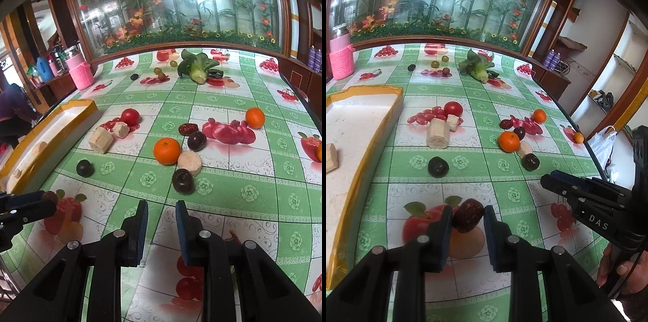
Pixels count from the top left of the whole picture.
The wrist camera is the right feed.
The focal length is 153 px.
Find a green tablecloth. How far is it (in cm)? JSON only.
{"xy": [519, 173], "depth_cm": 22.7}
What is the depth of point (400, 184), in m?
0.172
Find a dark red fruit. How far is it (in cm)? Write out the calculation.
Pixel: (468, 215)
Edges: (457, 230), (478, 201)
Apparent size = √((478 − 457)² + (230 − 201)²) = 36 px
Real size ≈ 2.8 cm
Distance = focal length × real size / apparent size = 153 × 2.8 / 36 = 11.9 cm
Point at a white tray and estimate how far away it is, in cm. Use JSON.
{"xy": [346, 138], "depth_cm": 18.2}
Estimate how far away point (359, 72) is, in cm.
30.4
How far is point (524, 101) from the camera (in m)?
0.376
